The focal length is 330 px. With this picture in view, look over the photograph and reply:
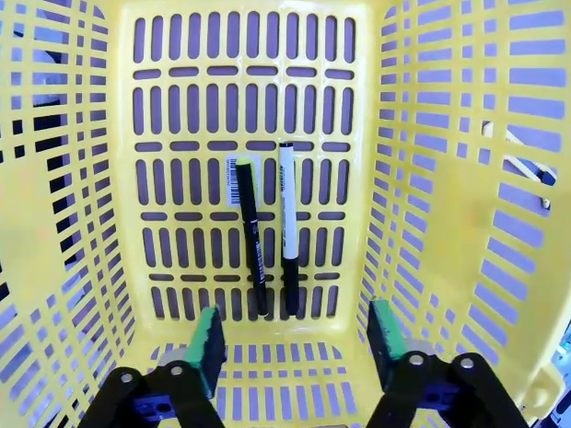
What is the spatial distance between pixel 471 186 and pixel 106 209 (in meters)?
0.226

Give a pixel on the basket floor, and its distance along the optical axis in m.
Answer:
[176,102], 0.220 m

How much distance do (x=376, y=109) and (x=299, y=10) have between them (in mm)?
91

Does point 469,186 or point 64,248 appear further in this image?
point 64,248

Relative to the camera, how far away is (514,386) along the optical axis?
104mm

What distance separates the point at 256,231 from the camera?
244 mm

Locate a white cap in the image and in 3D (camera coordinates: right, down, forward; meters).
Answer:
(287,226), at (0.002, 0.009, 0.243)

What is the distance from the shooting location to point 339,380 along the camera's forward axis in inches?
9.48

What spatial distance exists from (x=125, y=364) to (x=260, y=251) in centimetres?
14.4

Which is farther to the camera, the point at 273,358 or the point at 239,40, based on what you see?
the point at 273,358

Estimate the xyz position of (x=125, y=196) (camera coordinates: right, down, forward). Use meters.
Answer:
(-0.121, -0.013, 0.233)

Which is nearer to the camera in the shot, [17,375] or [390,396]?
[390,396]

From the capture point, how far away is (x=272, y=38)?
0.696ft

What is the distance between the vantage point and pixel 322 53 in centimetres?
21.7

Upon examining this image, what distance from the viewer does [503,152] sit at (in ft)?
0.381

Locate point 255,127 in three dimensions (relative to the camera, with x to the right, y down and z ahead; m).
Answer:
(-0.021, -0.062, 0.231)

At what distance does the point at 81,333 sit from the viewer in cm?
17.6

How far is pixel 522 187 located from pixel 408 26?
125 mm

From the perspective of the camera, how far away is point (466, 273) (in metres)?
0.143
